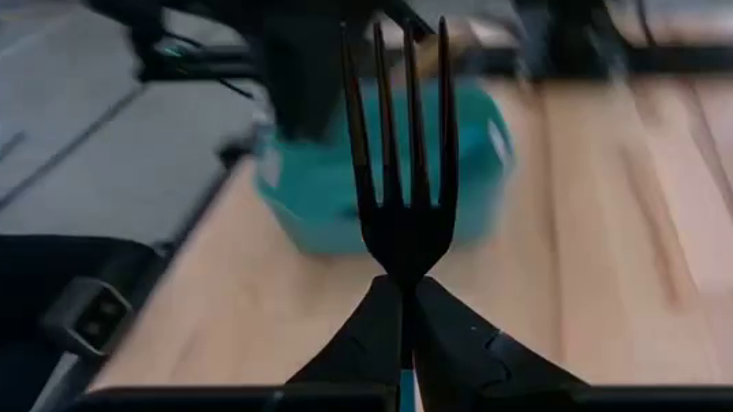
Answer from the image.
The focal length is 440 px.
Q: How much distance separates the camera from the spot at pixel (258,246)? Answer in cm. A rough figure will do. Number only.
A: 41
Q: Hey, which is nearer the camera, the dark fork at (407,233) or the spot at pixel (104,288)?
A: dark fork at (407,233)
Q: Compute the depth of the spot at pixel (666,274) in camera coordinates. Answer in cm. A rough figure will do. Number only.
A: 33
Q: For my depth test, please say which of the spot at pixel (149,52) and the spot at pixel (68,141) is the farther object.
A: spot at pixel (68,141)
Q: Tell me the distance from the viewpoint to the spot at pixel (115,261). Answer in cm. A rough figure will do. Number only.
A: 37
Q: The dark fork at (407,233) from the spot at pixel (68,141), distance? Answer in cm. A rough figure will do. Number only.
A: 269
